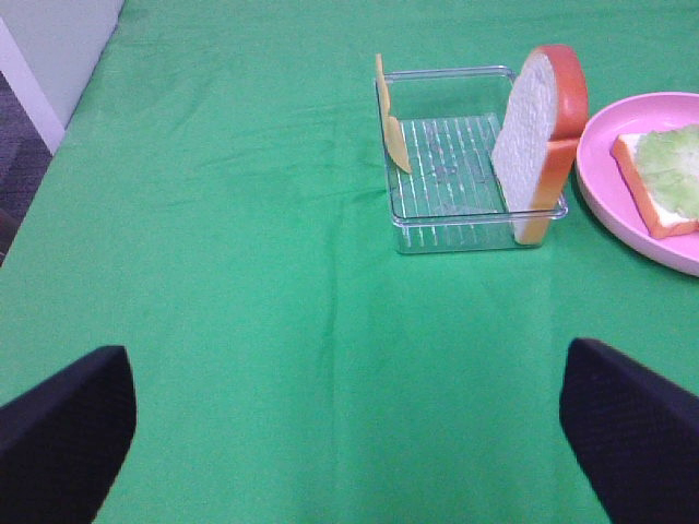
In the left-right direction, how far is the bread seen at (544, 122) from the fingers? About 140 mm right.
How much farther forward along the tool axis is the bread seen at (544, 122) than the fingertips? The bread seen at (544, 122) is 274 mm ahead.
